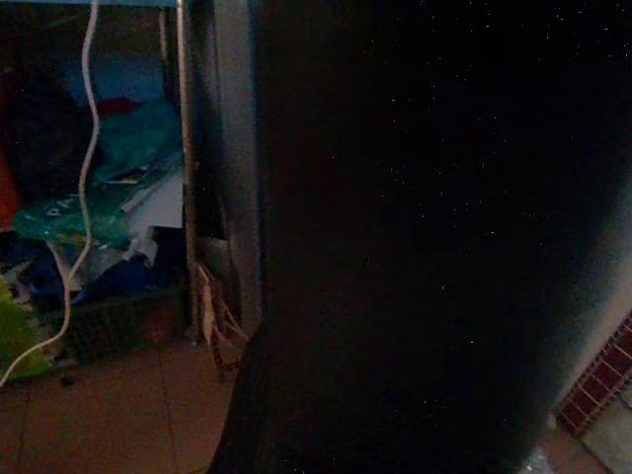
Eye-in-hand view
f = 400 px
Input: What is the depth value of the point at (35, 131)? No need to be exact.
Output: Roughly 65 cm.
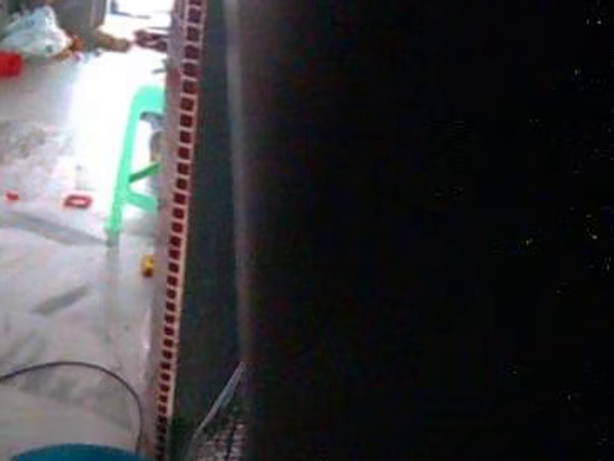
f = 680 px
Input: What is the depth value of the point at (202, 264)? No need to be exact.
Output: Roughly 80 cm.
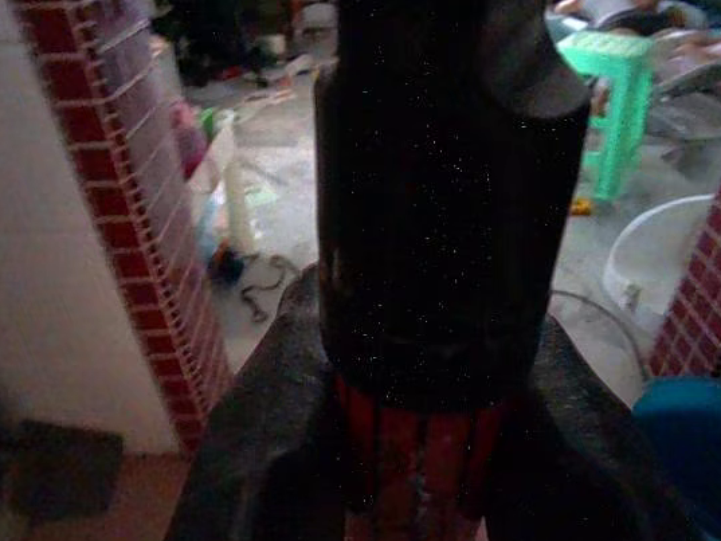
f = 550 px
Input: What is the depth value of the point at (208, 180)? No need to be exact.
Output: Roughly 100 cm.
